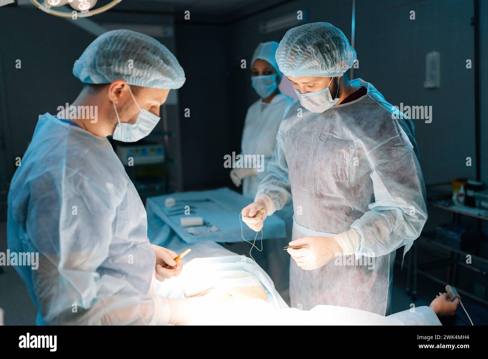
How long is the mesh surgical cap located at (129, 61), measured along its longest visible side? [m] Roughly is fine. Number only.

0.3

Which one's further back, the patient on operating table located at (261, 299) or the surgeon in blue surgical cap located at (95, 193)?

patient on operating table

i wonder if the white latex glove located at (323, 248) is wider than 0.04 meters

yes

